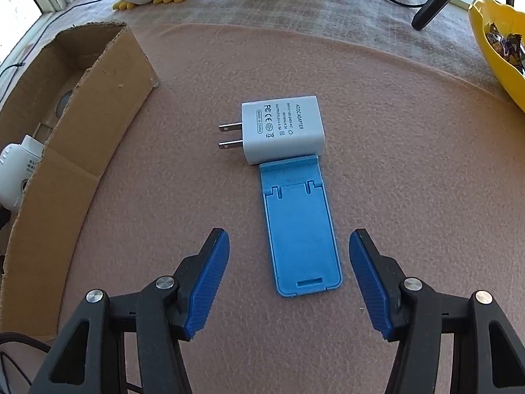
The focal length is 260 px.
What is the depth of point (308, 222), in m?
0.14
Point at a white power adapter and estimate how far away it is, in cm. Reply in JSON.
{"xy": [283, 129], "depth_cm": 14.1}
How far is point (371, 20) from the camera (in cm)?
22.1
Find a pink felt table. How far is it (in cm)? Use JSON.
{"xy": [431, 170], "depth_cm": 15.3}
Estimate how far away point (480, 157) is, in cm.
15.5
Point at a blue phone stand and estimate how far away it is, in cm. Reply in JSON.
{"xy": [302, 232], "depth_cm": 13.8}
